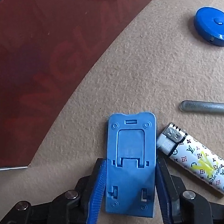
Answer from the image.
Ignore everything else; how wide is the flat blue phone stand near (130, 156) in meters? Just the number. 0.034
